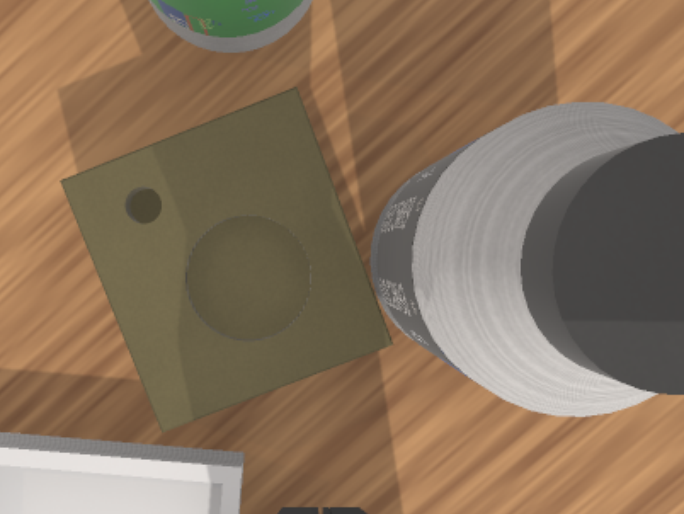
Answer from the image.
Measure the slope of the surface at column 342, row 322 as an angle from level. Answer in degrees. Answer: 0°.
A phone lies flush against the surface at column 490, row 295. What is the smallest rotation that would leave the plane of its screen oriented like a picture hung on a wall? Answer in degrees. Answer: 27°.
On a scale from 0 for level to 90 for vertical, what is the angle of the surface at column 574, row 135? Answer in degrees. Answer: 63°.
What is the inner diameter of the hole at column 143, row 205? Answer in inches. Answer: 0.3 inches.
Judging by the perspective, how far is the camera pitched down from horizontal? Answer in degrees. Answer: 86°.
